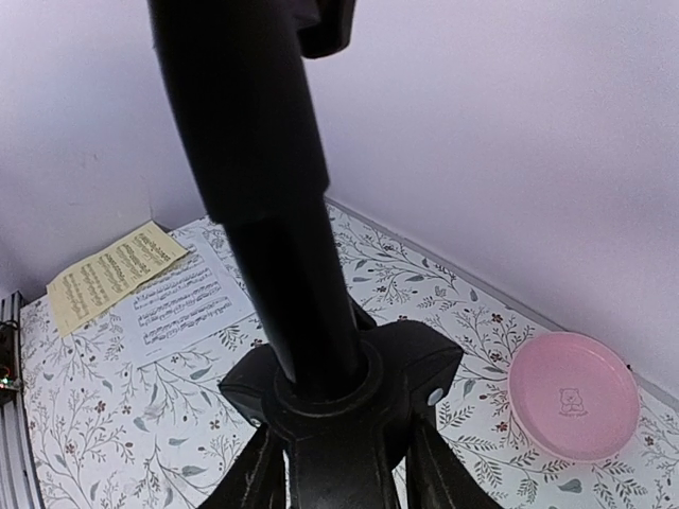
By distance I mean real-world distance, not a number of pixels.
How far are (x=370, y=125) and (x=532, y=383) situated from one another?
0.508 metres

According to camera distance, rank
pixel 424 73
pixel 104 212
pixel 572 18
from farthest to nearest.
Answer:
pixel 104 212 → pixel 424 73 → pixel 572 18

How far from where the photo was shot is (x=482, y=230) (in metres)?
0.553

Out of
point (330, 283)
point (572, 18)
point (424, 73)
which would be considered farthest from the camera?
point (424, 73)

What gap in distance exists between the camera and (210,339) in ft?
1.629

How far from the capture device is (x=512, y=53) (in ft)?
1.271

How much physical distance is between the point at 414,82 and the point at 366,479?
57.6 cm

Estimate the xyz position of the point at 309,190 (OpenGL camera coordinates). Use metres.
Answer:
(-0.004, 0.009, -0.050)

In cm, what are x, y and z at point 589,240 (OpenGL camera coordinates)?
(33.8, 1.7, -41.3)

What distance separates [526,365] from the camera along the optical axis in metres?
0.418

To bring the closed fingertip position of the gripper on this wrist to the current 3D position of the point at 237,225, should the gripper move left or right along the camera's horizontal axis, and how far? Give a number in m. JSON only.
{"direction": "left", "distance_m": 0.016}

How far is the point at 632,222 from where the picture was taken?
1.158ft

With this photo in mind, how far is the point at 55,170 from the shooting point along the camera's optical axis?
0.558 metres

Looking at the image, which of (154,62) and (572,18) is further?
(154,62)

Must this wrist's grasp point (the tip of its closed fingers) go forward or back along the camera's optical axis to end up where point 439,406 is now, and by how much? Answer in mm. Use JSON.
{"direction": "forward", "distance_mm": 307}

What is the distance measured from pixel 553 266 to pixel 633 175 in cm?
18.6

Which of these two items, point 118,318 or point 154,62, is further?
point 154,62

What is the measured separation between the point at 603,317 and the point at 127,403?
68.3 cm

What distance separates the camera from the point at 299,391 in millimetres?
74

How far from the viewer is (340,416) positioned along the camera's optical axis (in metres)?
0.071

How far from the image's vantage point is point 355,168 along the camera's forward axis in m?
0.727

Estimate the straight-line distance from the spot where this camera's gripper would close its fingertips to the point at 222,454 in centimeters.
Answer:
34.7

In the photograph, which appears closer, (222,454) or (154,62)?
(222,454)

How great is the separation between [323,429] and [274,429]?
0.013m

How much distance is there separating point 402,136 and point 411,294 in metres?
0.269

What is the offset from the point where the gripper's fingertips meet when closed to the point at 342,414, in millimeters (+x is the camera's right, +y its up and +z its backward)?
(-1, 18, 22)

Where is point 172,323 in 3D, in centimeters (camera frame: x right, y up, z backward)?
(-26.6, -11.2, -52.1)
